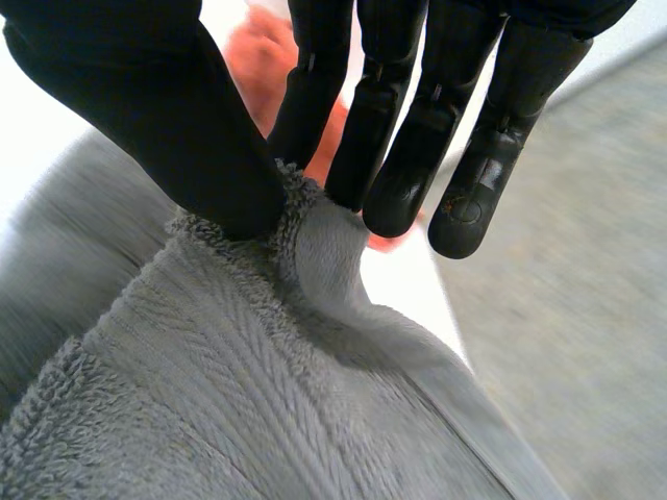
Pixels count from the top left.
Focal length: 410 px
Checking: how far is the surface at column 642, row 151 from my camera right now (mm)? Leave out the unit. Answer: 633
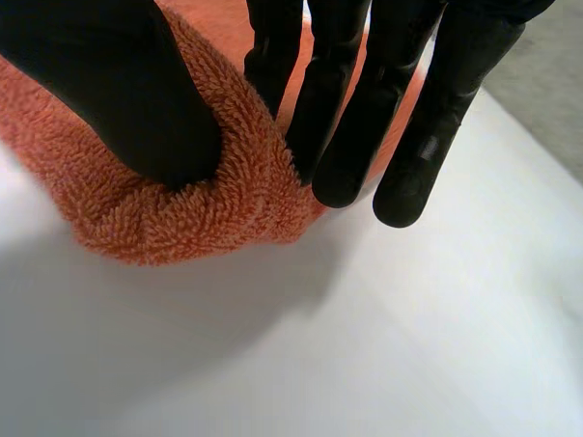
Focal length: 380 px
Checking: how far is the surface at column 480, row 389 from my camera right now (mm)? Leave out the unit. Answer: 183
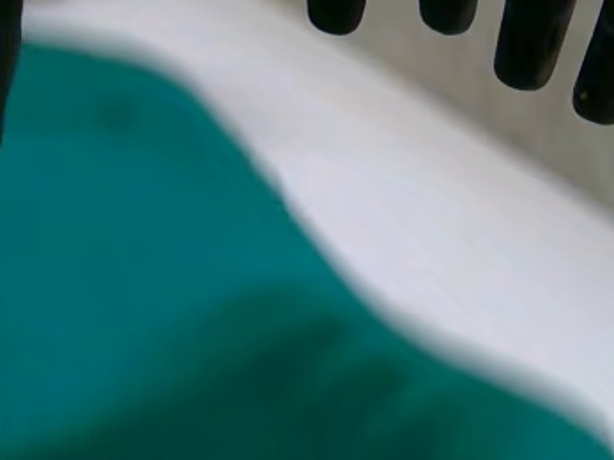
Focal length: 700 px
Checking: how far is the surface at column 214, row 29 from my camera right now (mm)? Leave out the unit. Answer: 598
